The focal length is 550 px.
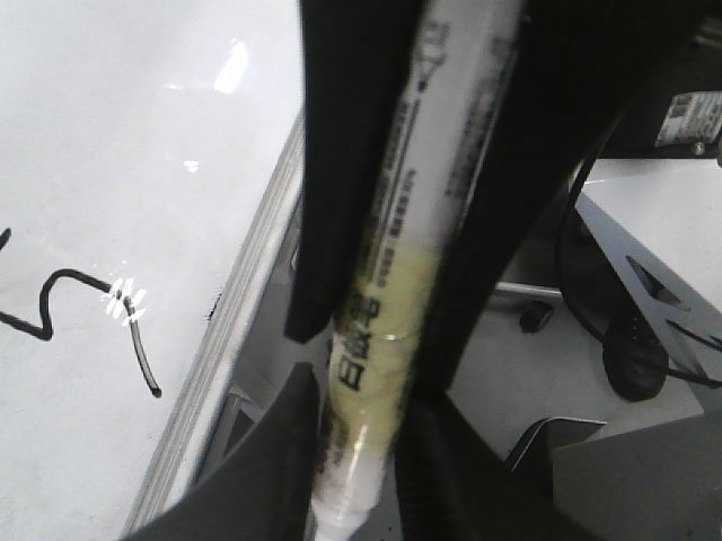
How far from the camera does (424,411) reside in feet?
0.301

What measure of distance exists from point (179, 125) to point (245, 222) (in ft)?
0.194

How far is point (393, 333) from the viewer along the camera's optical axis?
9.5 centimetres

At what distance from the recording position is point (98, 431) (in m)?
0.220

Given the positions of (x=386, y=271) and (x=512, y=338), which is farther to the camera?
(x=512, y=338)

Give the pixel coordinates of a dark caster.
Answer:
[633, 360]

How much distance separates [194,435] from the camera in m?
0.239

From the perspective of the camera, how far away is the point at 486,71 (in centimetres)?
8.2

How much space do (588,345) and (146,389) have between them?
3.656 ft

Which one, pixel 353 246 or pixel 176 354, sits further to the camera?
pixel 176 354

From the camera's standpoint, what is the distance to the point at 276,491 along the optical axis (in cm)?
6.9

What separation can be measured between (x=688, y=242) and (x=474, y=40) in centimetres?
42.5

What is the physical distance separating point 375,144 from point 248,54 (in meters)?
0.261

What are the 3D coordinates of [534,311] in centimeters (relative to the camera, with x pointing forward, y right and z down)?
(121.1, 37.4, 13.8)

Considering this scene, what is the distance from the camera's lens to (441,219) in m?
0.090

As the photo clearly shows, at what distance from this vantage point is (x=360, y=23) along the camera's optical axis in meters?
0.080

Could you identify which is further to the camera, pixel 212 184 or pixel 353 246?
pixel 212 184

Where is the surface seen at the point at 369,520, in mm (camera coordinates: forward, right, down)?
(186, 3, 90)
